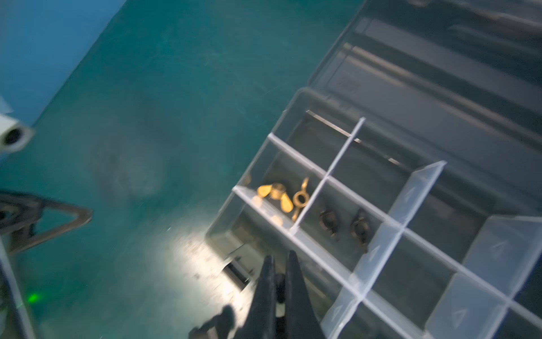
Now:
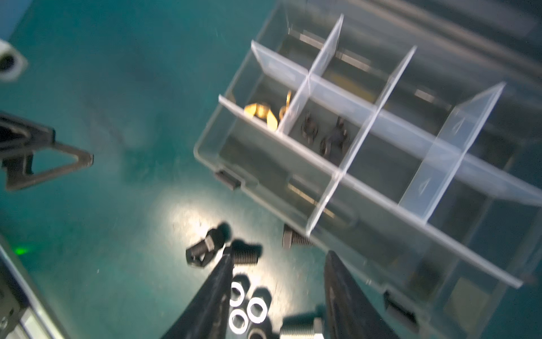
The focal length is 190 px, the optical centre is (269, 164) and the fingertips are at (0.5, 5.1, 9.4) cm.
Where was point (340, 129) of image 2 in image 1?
[361, 223]
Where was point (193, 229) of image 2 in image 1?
[197, 310]
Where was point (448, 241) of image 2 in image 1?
out of view
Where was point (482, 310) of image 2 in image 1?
out of view
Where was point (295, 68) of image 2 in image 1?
[312, 166]
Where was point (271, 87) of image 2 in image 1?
[288, 166]
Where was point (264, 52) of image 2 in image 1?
[280, 143]
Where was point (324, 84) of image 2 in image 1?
[343, 188]
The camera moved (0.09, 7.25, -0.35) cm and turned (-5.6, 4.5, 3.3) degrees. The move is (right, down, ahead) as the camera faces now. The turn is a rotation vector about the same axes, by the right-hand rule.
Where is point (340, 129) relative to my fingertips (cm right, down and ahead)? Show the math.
Same point in image 1: (361, 223)
Lens distortion: small, but non-square pixels can throw off triangulation
Depth by eye ~ 22.6 cm
Right of the camera ~ 8.5 cm
Down from the camera ~ -3.8 cm
Offset = (right, down, depth) - fingertips = (8.5, -3.8, 22.6) - (0.5, 5.1, 9.4) = (8.0, -8.9, 13.2) cm
Between the fingers? no
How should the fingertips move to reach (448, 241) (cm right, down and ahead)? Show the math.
Same point in image 1: out of view, so can't triangulate
Depth by eye ~ 15.5 cm
Right of the camera ~ 14.7 cm
Down from the camera ~ 5.9 cm
Offset = (right, down, depth) - fingertips = (14.7, 5.9, 15.5) - (0.5, 5.1, 9.4) = (14.2, 0.8, 6.1) cm
Between the fingers? no
